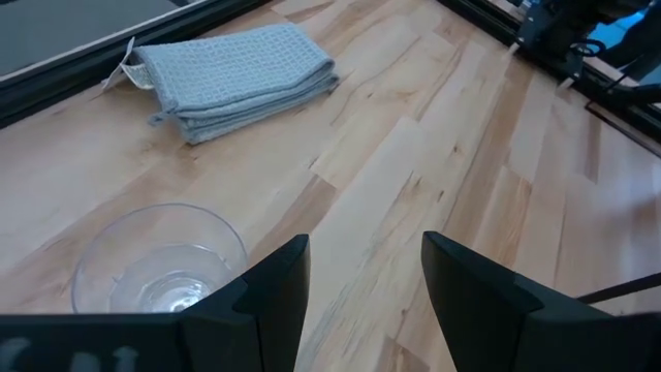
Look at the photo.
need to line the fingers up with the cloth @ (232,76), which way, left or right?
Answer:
left
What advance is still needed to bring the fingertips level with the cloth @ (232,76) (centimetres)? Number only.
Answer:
24.3
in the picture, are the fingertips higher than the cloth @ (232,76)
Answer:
no
